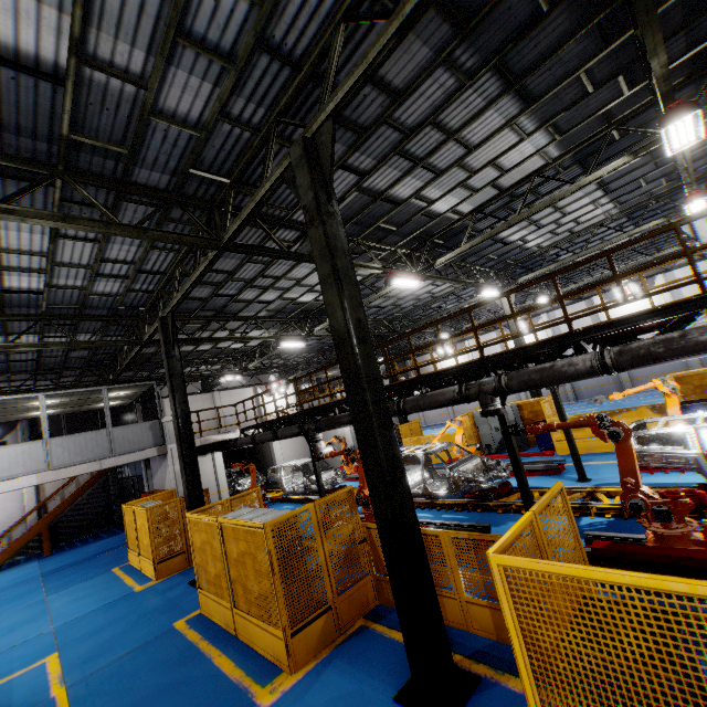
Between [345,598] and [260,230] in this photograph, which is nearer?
[345,598]

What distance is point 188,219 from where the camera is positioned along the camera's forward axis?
28.6ft

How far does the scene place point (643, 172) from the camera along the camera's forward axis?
12.1m

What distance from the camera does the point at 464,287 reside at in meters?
20.3

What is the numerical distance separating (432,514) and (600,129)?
11.7 metres

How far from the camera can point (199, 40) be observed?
16.2 feet

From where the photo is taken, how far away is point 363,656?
548 centimetres

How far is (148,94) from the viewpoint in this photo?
17.9 ft

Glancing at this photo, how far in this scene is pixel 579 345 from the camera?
23.6 feet

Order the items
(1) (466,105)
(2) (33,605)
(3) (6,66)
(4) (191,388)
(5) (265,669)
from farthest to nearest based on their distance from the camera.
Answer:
(4) (191,388)
(2) (33,605)
(1) (466,105)
(5) (265,669)
(3) (6,66)

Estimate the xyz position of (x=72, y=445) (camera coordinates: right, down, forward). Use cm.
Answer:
(-1110, 364, 1396)

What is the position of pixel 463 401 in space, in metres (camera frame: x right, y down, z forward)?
(2.67, 1.17, 8.60)

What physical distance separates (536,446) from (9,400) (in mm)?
22268

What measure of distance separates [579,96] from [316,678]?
478 inches

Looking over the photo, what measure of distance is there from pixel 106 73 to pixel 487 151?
8.00 metres

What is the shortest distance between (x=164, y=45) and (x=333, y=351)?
25.7 m

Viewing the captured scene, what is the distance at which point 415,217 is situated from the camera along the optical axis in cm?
1116

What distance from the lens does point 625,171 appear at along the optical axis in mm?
11680

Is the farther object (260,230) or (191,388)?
(191,388)

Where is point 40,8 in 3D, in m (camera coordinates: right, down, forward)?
(-3.74, -4.12, 4.22)

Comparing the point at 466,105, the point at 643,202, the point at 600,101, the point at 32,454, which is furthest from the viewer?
the point at 643,202

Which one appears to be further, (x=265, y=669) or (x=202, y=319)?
(x=202, y=319)

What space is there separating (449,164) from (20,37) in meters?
8.11
